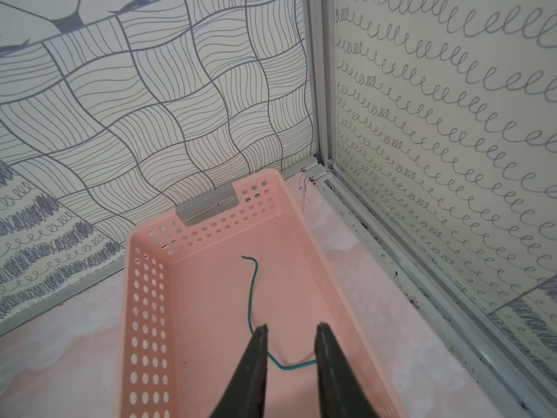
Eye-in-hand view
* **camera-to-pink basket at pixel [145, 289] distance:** 11 in
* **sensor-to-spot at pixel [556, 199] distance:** 7 in
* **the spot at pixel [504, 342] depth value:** 10 in
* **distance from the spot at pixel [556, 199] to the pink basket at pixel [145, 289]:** 16 in
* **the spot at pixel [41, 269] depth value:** 14 in
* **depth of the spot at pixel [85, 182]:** 12 in
